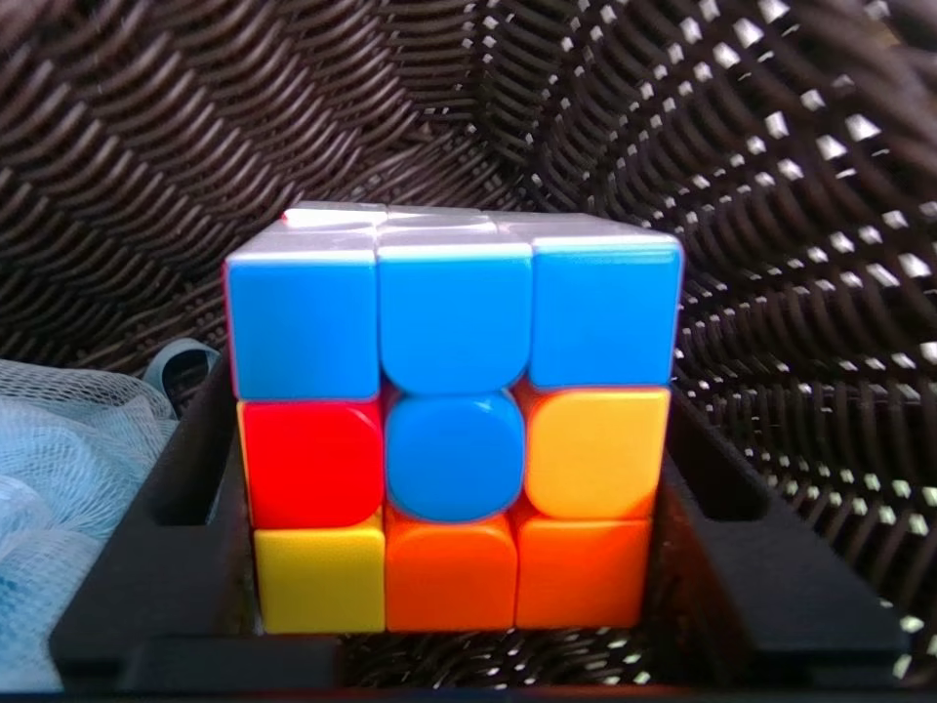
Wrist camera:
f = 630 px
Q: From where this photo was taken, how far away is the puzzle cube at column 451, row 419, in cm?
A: Around 8.7 cm
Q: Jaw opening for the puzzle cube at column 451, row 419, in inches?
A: Around 0.8 in
